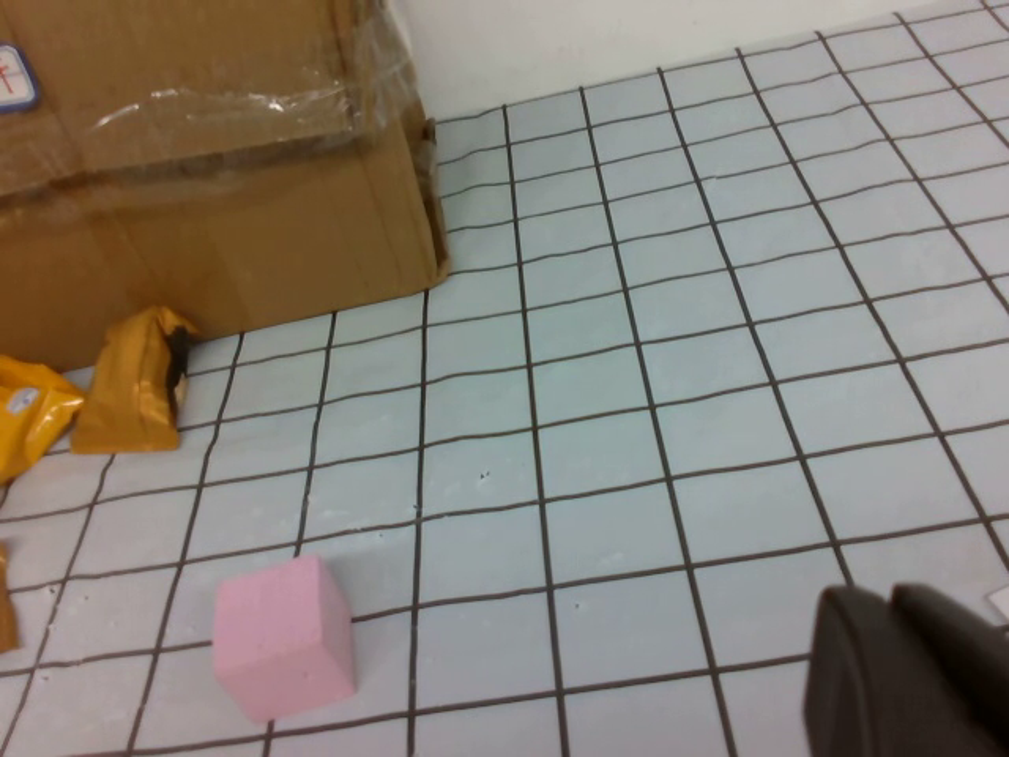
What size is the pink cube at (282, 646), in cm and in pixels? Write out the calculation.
Actual size ≈ 5.1 cm
Opposite edges: (260, 571), (302, 710)
Size in the image = √((302 − 260)² + (710 − 571)²) = 145 px
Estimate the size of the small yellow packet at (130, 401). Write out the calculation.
Actual size ≈ 6.7 cm
Opposite edges: (123, 452), (143, 311)
Size in the image = √((143 − 123)² + (452 − 311)²) = 142 px
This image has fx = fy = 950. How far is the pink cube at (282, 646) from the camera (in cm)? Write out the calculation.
Distance from the camera = focal length × actual size ÷ size in the image = 950 × 5.1 ÷ 145 = 33.4 cm
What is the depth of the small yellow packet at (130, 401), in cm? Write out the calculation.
Distance from the camera = focal length × actual size ÷ size in the image = 950 × 6.7 ÷ 142 = 44.8 cm
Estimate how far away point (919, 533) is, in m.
0.354
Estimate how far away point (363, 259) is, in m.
0.477
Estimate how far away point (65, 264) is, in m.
0.449
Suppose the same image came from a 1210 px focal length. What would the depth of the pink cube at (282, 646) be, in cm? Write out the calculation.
Distance from the camera = focal length × actual size ÷ size in the image = 1210 × 5.1 ÷ 145 = 42.6 cm
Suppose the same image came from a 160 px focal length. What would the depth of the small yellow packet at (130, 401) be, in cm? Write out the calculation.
Distance from the camera = focal length × actual size ÷ size in the image = 160 × 6.7 ÷ 142 = 7.5 cm
